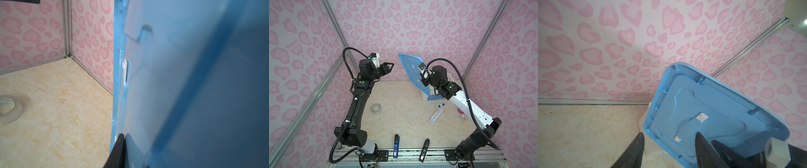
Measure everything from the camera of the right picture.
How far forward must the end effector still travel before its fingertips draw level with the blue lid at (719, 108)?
0.088 metres.

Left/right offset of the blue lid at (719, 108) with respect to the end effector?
0.106 metres to the right.

